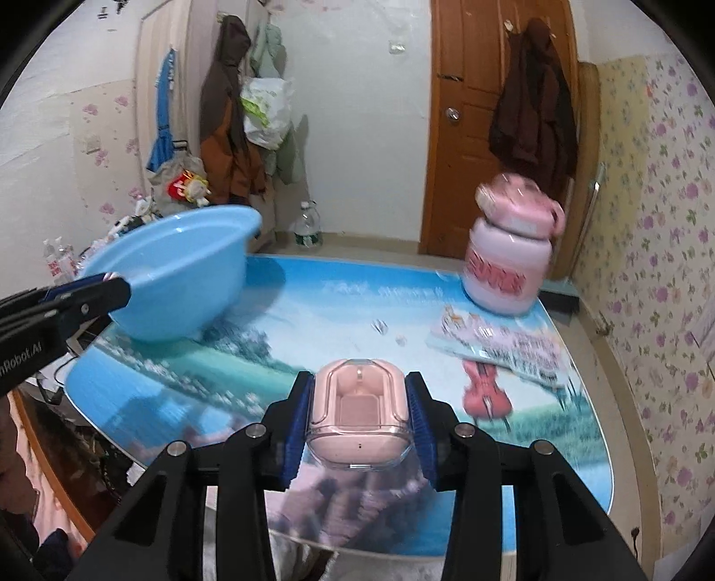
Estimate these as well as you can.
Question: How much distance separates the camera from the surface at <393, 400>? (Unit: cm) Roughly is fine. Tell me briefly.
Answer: Around 10 cm.

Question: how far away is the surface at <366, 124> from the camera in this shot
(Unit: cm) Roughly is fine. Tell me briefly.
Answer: Looks like 131 cm.

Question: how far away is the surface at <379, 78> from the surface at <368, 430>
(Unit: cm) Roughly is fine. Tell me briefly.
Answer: Roughly 166 cm in a straight line.

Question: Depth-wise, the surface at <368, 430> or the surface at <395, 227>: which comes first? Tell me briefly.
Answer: The surface at <368, 430>.

